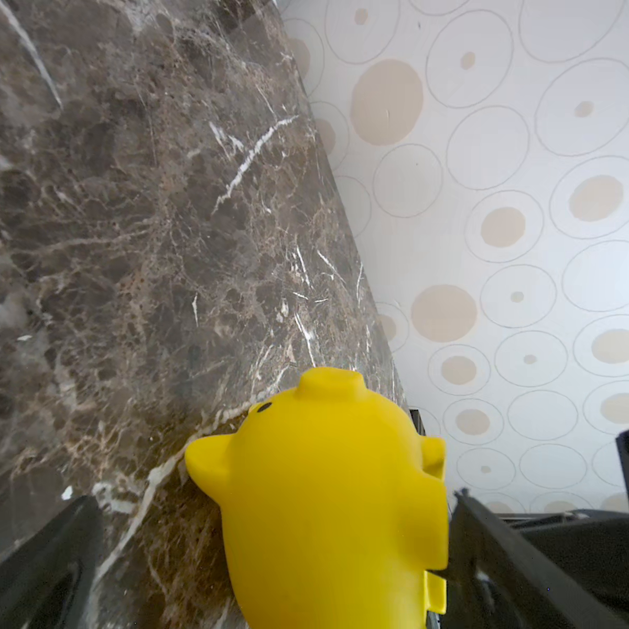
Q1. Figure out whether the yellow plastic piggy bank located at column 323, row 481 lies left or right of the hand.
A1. right

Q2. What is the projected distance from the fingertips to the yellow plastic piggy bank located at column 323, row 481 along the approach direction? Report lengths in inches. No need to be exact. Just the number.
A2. 1

